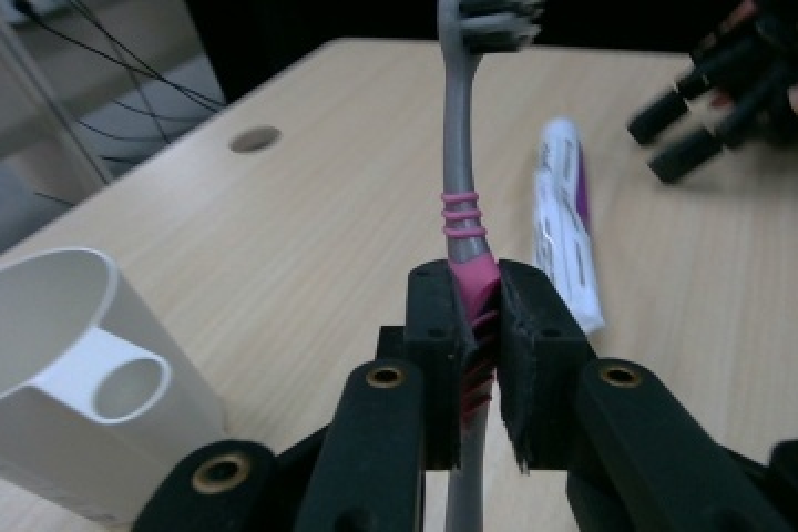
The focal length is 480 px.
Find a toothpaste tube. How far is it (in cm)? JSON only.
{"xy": [564, 260], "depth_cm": 24.7}
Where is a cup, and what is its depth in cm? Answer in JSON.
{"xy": [94, 406], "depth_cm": 13.2}
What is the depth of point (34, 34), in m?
1.313
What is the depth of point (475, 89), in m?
0.474
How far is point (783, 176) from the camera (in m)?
0.322
